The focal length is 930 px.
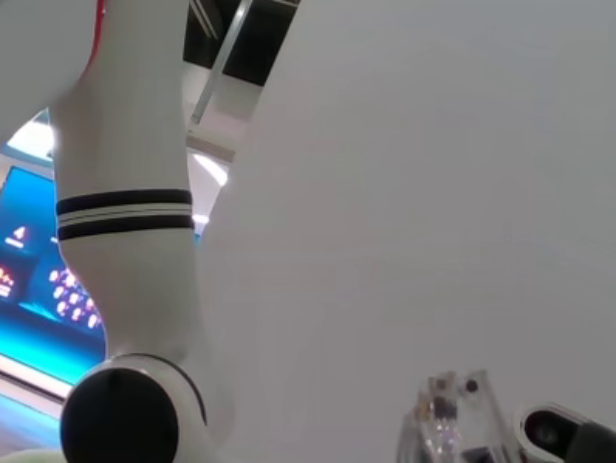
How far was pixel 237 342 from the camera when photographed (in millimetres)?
795

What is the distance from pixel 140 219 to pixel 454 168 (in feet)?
1.32

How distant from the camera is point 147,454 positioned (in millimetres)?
449

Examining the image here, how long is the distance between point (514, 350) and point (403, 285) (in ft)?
0.33

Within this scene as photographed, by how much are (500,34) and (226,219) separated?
29.4cm

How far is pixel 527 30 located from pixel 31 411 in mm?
4032

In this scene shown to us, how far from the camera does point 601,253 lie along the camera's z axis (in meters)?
0.78

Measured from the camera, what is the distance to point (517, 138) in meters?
0.82

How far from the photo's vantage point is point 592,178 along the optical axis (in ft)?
2.62

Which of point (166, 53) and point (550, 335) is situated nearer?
point (166, 53)

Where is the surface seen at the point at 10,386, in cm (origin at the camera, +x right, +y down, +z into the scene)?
(-144.7, 75.3, 451.1)

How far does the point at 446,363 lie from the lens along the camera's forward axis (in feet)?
2.52

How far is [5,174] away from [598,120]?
14.499ft

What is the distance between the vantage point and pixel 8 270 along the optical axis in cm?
467.4

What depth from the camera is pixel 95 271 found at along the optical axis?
0.48 m

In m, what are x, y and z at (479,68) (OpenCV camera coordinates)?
(0.151, -0.144, 0.839)

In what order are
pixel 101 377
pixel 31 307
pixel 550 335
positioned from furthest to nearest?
1. pixel 31 307
2. pixel 550 335
3. pixel 101 377

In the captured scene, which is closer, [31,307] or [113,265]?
[113,265]

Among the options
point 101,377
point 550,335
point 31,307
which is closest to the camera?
point 101,377

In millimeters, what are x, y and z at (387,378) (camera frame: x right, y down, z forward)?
(64, 119, 771)

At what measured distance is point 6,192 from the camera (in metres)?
4.79

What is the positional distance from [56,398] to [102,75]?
4.28 m
